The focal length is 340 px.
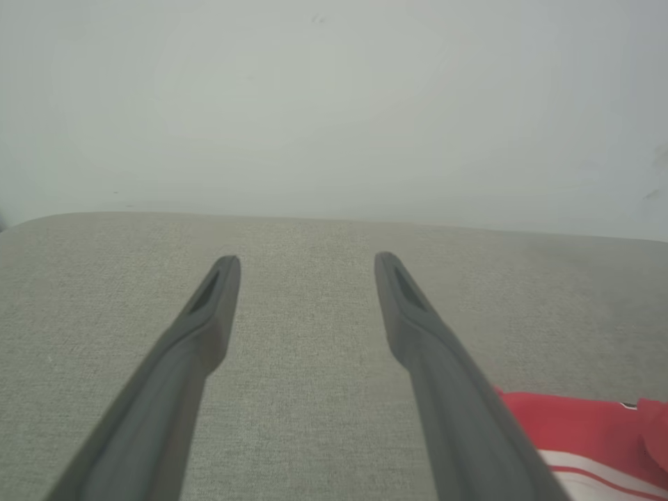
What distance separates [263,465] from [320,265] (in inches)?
8.37

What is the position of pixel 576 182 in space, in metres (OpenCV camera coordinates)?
(0.497, -0.140, 0.699)

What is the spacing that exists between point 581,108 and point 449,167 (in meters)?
0.254

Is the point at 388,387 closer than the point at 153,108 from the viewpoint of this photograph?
Yes

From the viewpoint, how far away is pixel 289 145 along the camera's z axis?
2.056 feet

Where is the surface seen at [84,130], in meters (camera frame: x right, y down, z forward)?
(-0.462, -0.223, 0.597)

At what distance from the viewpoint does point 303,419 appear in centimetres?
23.8

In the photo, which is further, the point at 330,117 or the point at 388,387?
the point at 330,117

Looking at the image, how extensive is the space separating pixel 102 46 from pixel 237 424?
0.626 m

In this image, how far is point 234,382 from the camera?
25.4cm

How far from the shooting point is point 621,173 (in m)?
0.692

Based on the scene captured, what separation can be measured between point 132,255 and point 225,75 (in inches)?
14.00

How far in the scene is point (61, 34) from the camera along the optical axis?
1.672 feet

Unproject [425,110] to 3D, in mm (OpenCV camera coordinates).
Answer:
(164, -252, 607)

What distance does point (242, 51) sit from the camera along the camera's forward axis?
21.23 inches

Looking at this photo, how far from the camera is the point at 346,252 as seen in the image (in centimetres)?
41.4

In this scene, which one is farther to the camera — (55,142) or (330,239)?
(55,142)

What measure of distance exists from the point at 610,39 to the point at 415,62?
33.7 cm

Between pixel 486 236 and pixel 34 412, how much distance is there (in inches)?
20.63

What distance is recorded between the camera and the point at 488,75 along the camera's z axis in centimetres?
57.9

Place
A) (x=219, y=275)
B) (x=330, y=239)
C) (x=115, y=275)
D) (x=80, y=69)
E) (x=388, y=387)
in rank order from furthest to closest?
(x=80, y=69), (x=330, y=239), (x=115, y=275), (x=388, y=387), (x=219, y=275)

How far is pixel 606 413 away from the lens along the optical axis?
9.90 inches

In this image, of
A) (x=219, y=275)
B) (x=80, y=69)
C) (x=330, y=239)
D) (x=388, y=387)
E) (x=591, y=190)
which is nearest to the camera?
(x=219, y=275)
